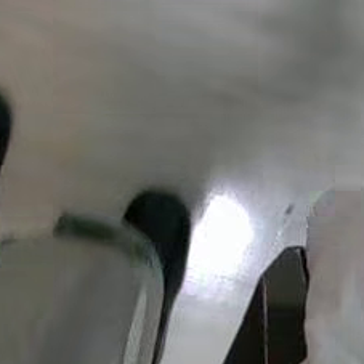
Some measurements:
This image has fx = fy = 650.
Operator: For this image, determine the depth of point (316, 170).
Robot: 62.1 centimeters.
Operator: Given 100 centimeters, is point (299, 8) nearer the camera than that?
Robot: Yes.
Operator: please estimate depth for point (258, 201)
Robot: 62.8 centimeters.
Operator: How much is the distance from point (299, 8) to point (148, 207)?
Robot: 23.4 centimeters.
